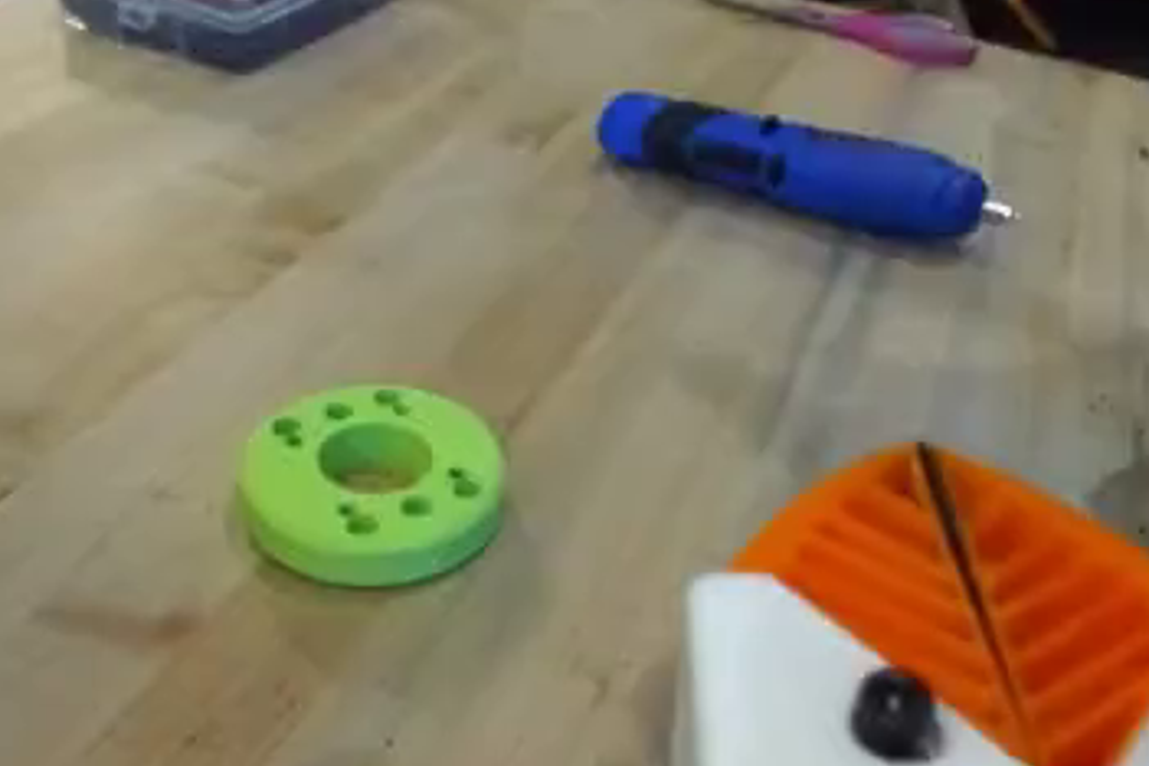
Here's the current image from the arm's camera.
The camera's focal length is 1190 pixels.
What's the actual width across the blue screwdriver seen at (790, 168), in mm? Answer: 46 mm
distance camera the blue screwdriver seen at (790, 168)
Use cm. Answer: 61.2 cm
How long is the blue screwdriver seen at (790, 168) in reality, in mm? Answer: 227 mm
